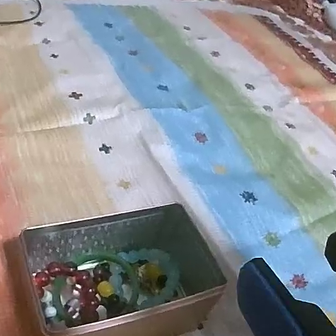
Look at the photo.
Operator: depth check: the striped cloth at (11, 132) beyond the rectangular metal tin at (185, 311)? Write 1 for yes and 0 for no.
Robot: 1
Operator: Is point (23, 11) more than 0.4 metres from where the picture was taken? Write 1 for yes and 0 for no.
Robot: 1
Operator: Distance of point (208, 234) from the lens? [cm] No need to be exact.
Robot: 40
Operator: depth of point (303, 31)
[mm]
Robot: 1050
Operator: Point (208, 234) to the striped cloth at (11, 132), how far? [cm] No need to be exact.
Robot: 26
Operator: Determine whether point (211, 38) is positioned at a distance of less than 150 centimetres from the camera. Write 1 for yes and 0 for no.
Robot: 1
